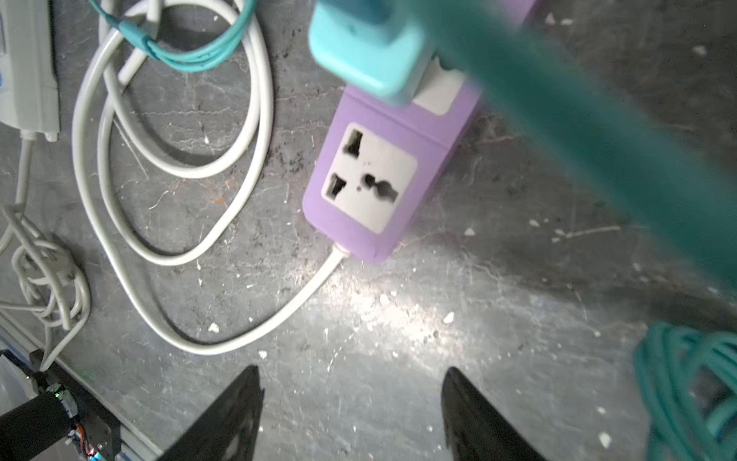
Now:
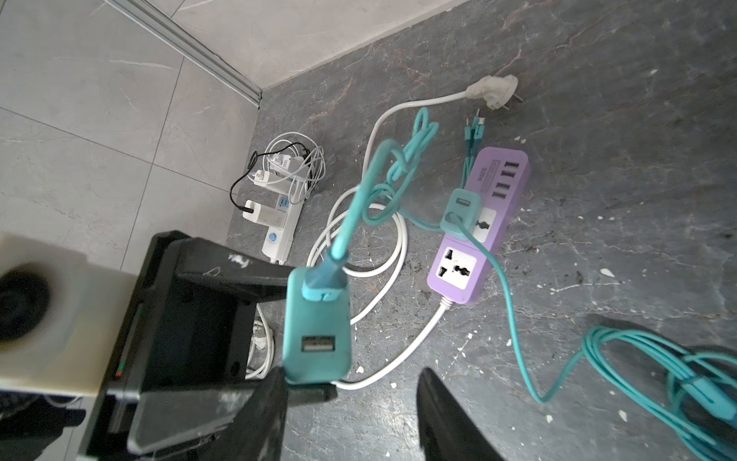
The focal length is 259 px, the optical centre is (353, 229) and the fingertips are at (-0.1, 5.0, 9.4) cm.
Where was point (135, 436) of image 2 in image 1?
out of view
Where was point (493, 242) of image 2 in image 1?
[469, 115]
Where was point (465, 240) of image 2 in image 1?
[397, 107]
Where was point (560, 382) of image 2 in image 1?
[519, 384]
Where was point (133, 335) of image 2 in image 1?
out of view
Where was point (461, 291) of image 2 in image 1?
[375, 236]
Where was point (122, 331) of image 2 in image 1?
out of view
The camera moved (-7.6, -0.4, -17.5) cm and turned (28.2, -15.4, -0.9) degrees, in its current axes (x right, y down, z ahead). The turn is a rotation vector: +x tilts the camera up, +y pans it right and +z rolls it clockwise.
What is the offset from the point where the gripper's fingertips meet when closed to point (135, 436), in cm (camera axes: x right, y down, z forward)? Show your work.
In image 1: out of view, so can't triangulate
Depth ≈ 10.3 cm
Right of the camera ≈ -8.7 cm
Down from the camera ≈ 7.7 cm
Offset = (right, down, depth) - fingertips = (-8.7, 7.7, 10.3) - (-0.1, 5.0, 9.4) = (-8.6, 2.7, 0.9) cm
Between the fingers? no
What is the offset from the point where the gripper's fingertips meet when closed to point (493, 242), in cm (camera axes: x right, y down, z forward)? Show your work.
In image 1: (469, 115)
Lens distortion: small
Without the rotation = (469, 115) rotated by (-28.2, 15.4, 0.9) degrees = (552, 245)
Shift in x = 552 - 493 = 59 px
Pixels from centre = 552 - 353 = 199 px
Depth = (focal length · move right - pixels from centre · move ahead) / shift = (259 · (-7.6) - 199 · (-17.5)) / 59 = (-1968.4 - (-3482.5)) / 59 = 1514.1 / 59 = 25.7 cm
Right of the camera ≈ 14.1 cm
Down from the camera ≈ 1.2 cm
Offset = (right, down, depth) - fingertips = (14.1, 1.2, 25.7) - (-0.1, 5.0, 9.4) = (14.2, -3.8, 16.3) cm
Between the fingers? no
